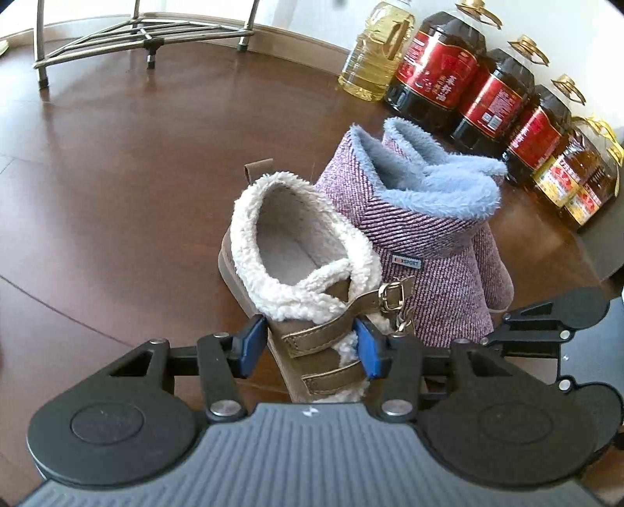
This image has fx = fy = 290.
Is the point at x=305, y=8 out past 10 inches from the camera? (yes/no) Yes
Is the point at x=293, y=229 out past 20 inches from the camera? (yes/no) No
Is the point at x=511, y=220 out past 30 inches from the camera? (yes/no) No
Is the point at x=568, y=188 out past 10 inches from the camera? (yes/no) Yes
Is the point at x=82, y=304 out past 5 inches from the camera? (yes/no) Yes
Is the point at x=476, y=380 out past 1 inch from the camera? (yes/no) Yes
